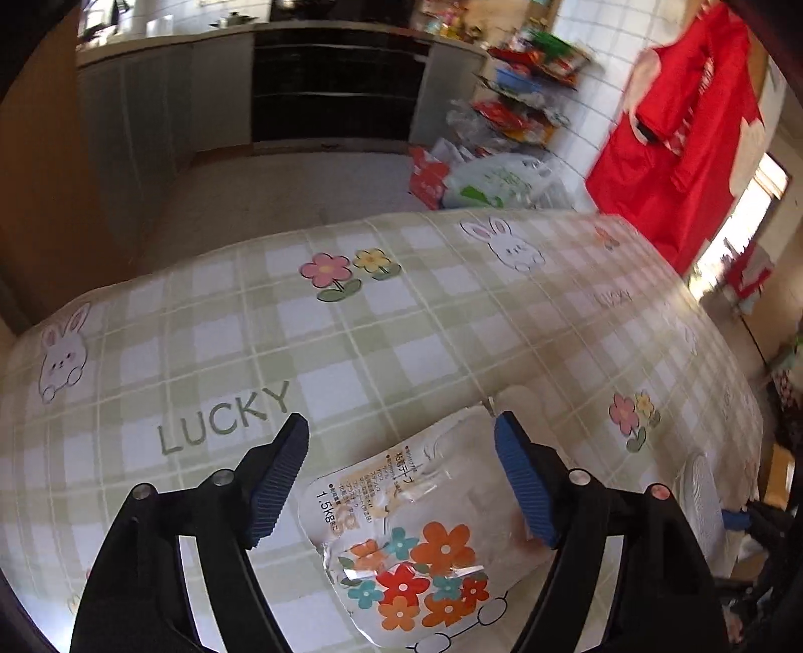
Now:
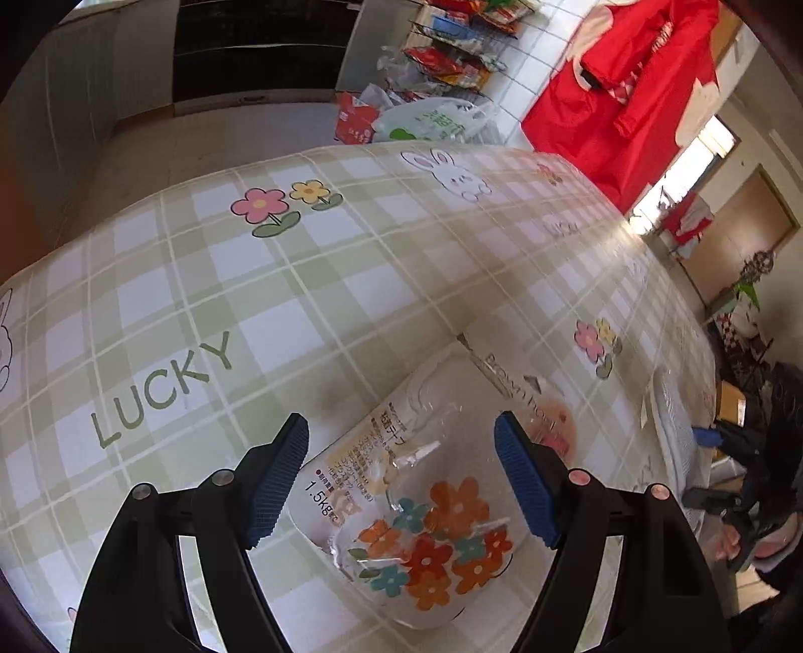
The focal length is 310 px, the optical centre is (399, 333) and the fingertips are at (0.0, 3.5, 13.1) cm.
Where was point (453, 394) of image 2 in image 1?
[465, 449]
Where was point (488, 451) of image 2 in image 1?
[484, 505]
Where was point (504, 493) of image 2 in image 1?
[494, 546]
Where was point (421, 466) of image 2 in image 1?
[420, 504]
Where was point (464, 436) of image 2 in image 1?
[465, 486]
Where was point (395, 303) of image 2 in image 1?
[437, 372]
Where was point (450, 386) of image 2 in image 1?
[465, 442]
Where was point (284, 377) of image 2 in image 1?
[331, 426]
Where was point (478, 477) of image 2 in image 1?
[470, 527]
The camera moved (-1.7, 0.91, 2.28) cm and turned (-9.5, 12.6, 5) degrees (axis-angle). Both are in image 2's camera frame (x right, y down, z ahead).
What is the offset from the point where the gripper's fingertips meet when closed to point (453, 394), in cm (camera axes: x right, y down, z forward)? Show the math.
In image 1: (465, 449)
Lens distortion: too large to triangulate
Depth ≈ 15.2 cm
Right of the camera ≈ 2.8 cm
Down from the camera ≈ 3.0 cm
Offset = (right, down, depth) - fingertips = (2.8, 3.0, 15.2) - (0.0, 3.5, 13.1) = (2.8, -0.5, 2.1) cm
Would closing now pinch that exact spot? no
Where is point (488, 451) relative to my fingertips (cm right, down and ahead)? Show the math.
In image 1: (484, 505)
Lens distortion: too large to triangulate
Depth ≈ 14.3 cm
Right of the camera ≈ 4.5 cm
Down from the camera ≈ 5.9 cm
Offset = (right, down, depth) - fingertips = (4.5, 5.9, 14.3) - (0.0, 3.5, 13.1) = (4.5, 2.4, 1.2) cm
Would closing now pinch that exact spot? no
